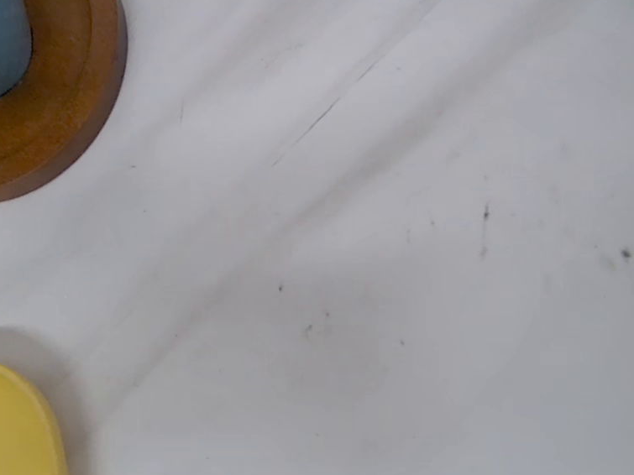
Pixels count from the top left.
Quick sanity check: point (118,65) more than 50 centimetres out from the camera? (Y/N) N
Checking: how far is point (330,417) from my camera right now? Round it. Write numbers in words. Eighteen centimetres
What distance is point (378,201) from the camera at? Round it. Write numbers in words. Nineteen centimetres
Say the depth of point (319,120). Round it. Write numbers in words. Twenty centimetres
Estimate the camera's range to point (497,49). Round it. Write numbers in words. Twenty-one centimetres
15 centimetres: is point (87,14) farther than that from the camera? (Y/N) Y
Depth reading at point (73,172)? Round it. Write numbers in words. Nineteen centimetres
